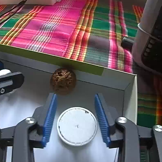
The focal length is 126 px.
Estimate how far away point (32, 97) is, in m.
0.140
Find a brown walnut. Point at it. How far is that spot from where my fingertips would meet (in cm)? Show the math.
Where the fingertips would meet: at (75, 99), depth: about 12.9 cm
Brown walnut: at (63, 81), depth: about 12.9 cm
Forward = object depth - fingertip depth = 12.9 - 12.9 = 0.0 cm
Right of the fingertips: about -1.3 cm
Down from the fingertips: about -1.9 cm
Total distance = sqrt(forward^2 + right^2 + down^2) = sqrt(0.0^2 + (-1.3)^2 + (-1.9)^2) = 2.3 cm
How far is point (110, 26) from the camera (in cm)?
24.7
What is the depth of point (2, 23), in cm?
24.7
